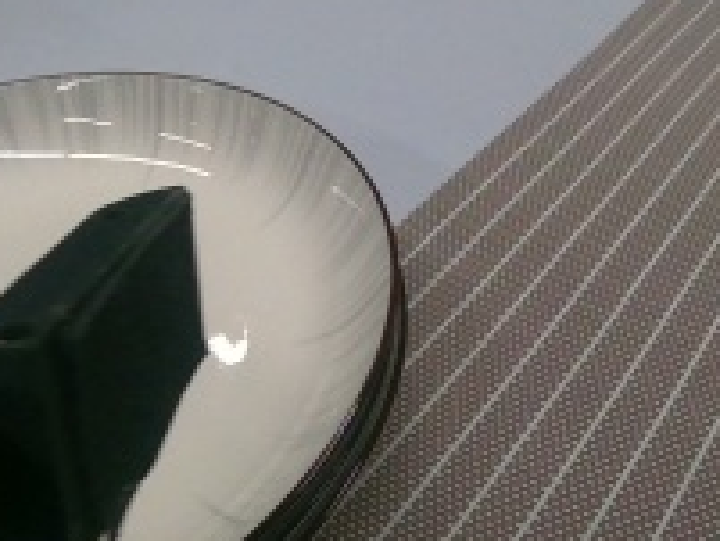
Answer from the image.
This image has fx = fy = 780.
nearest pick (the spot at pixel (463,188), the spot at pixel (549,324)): The spot at pixel (549,324).
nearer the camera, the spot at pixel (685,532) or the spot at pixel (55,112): The spot at pixel (685,532).
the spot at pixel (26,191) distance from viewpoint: 25.3 cm.
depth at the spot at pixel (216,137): 24.0 cm.
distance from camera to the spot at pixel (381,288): 18.3 cm.
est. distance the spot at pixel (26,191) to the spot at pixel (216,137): 6.4 cm.
